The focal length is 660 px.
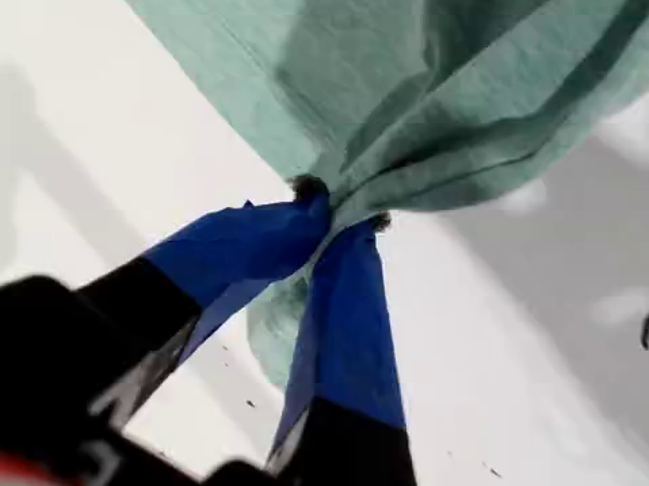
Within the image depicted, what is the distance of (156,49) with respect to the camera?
0.210 metres

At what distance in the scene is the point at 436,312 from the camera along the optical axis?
20.4 centimetres

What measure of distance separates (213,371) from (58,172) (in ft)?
0.332

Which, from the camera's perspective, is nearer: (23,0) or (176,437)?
(23,0)

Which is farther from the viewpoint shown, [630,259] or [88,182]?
[88,182]

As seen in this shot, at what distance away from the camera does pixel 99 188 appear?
10.06 inches

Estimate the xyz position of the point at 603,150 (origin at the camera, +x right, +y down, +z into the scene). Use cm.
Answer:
(6.5, -2.2, 15.8)

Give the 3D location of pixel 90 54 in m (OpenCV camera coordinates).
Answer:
(-0.079, -0.063, 0.225)

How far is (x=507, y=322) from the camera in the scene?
19.3 cm

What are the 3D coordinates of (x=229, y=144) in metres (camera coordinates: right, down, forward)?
(-0.030, -0.032, 0.213)

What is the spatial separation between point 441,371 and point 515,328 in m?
0.033

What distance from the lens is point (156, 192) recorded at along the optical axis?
0.792 ft

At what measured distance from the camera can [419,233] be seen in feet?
0.635

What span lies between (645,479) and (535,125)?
0.384 ft

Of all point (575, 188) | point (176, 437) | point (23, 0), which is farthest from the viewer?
point (176, 437)

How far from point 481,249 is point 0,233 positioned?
227 mm

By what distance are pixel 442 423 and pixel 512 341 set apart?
4.6 cm

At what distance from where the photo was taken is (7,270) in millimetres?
319

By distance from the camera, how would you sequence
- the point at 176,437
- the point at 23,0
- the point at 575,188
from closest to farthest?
the point at 575,188 → the point at 23,0 → the point at 176,437

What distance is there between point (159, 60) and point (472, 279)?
118 millimetres

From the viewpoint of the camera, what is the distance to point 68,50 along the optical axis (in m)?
0.230

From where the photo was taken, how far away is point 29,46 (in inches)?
9.38
